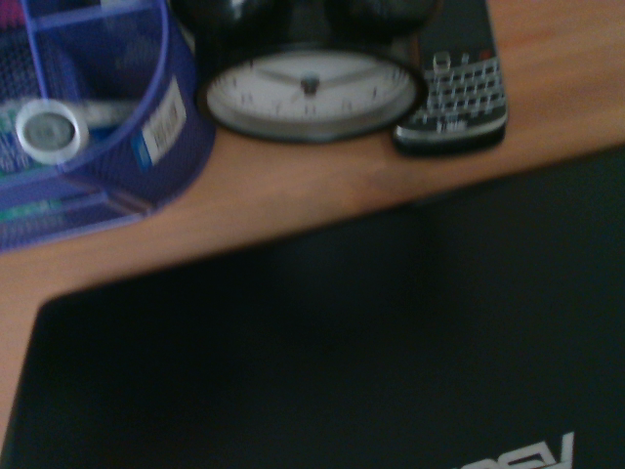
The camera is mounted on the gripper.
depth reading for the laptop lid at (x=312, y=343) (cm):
24.8
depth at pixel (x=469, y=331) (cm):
24.7
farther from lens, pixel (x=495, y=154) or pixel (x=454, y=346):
pixel (x=495, y=154)
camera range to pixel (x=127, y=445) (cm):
24.0
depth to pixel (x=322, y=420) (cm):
24.0
